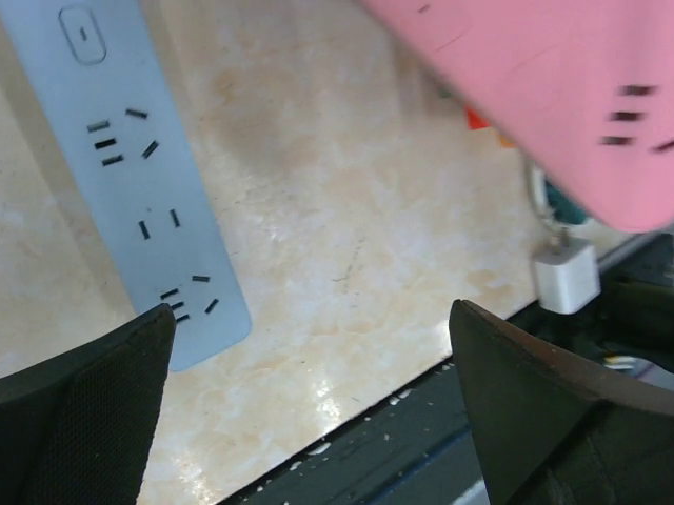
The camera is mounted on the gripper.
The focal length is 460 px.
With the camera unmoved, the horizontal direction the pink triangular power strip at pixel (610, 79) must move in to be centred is left.
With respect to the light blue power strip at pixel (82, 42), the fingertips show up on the right side of the frame.
